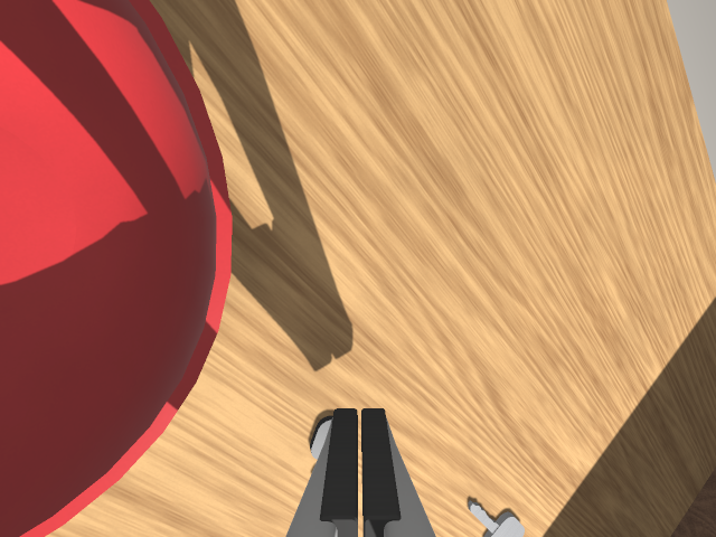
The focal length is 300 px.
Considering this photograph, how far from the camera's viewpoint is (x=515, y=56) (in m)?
0.137

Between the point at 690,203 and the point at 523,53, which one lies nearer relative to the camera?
the point at 523,53

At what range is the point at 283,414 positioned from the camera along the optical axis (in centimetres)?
12.5

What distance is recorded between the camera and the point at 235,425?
119 mm

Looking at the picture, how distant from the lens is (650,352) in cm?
21.6

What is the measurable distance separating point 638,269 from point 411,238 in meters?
0.169

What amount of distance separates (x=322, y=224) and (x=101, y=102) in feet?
0.233

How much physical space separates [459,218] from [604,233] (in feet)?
0.343

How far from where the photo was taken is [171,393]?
0.066 meters

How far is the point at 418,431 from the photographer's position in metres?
0.152

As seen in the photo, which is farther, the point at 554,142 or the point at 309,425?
the point at 554,142

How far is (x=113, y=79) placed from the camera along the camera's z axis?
7.5 centimetres

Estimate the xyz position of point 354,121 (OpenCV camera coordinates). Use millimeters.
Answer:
(-2, -56, 116)

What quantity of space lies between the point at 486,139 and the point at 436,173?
0.030 m

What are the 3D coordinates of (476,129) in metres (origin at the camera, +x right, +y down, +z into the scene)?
(0.053, -0.062, 0.136)

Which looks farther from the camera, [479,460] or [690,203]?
[690,203]

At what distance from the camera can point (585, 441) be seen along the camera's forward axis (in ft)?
0.673
